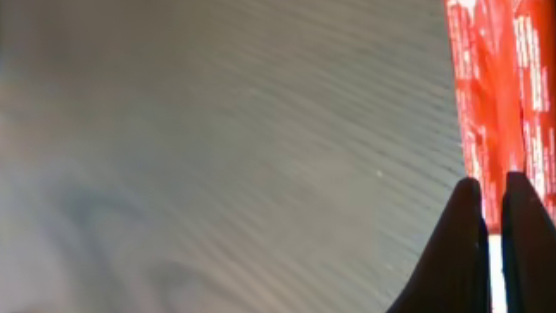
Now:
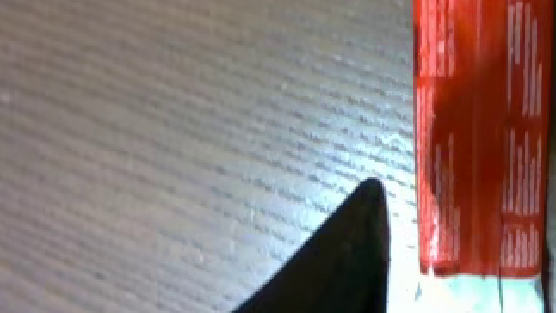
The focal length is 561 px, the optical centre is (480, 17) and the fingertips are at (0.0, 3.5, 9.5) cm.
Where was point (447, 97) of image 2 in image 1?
[476, 95]
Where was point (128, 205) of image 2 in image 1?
[320, 162]
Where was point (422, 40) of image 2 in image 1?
[453, 51]
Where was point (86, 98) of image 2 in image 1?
[287, 92]
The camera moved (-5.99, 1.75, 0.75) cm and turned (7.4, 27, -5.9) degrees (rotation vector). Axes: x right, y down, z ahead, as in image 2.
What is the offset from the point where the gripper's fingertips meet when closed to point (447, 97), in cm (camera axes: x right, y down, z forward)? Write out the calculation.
Same point in image 1: (476, 95)
Lens distortion: small
Without the rotation = (476, 95) rotated by (-7.4, -27, 5.9) degrees = (170, 171)
Disparity in x = 170 − 447 = -277 px
Pixels from centre = 170 − 480 = -310 px
Depth = (focal length × move right − pixels from centre × move ahead) ÷ disparity = (561 × (-5.99) − (-310) × 0.75) ÷ (-277) = (-3360.39 − (-232.5)) ÷ (-277) = -3127.89 ÷ (-277) = 11.3 cm
Right of the camera = (x − centre x) × depth ÷ focal length = (447 − 480) × 11.3 ÷ 561 = -0.7 cm
Down from the camera = (y − centre y) × depth ÷ focal length = (97 − 17) × 11.3 ÷ 561 = 1.6 cm
Offset = (right, down, depth) − fingertips = (-0.7, 1.6, 11.3) − (0.0, 3.5, 9.5) = (-0.7, -1.9, 1.8) cm
Would the fingertips close on that exact spot? no
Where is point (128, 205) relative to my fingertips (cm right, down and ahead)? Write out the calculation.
Same point in image 1: (320, 162)
Lens distortion: small
Without the rotation = (320, 162) rotated by (-7.4, -27, 5.9) degrees = (-90, 266)
Disparity in x = -90 − 128 = -218 px
Pixels from centre = -90 − 480 = -570 px
Depth = (focal length × move right − pixels from centre × move ahead) ÷ disparity = (561 × (-5.99) − (-570) × 0.75) ÷ (-218) = (-3360.39 − (-427.5)) ÷ (-218) = -2932.89 ÷ (-218) = 13.5 cm
Right of the camera = (x − centre x) × depth ÷ focal length = (128 − 480) × 13.5 ÷ 561 = -8.5 cm
Down from the camera = (y − centre y) × depth ÷ focal length = (205 − 17) × 13.5 ÷ 561 = 4.5 cm
Offset = (right, down, depth) − fingertips = (-8.5, 4.5, 13.5) − (0.0, 3.5, 9.5) = (-8.5, 1.0, 4.0) cm
Would the fingertips close on that exact spot? no
